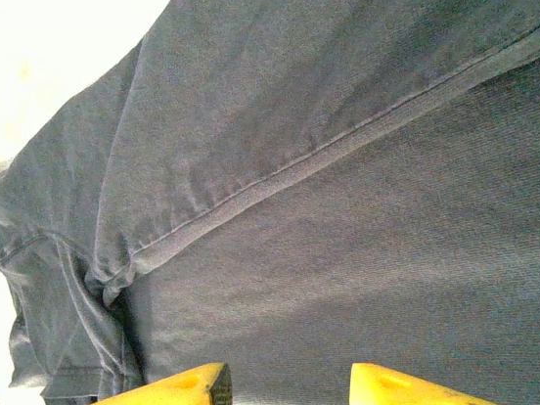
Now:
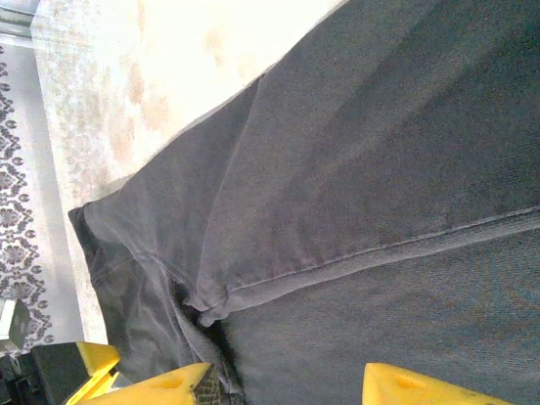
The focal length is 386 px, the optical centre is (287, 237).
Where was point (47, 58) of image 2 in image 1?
out of view
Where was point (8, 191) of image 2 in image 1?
out of view
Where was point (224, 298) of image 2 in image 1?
[126, 264]
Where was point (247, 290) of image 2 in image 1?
[147, 250]
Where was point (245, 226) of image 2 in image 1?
[139, 184]
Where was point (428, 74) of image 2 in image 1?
[287, 19]
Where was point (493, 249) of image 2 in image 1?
[351, 166]
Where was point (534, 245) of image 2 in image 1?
[380, 155]
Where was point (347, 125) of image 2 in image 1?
[225, 73]
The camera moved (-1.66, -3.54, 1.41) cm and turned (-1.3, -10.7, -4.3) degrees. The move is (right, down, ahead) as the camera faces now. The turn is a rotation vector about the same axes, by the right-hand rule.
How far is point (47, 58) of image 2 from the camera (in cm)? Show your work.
Same point in image 1: out of view, so can't triangulate
Depth by eye ≈ 54.8 cm
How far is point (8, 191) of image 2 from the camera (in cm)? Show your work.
Same point in image 1: out of view, so can't triangulate
Depth by eye ≈ 60.7 cm
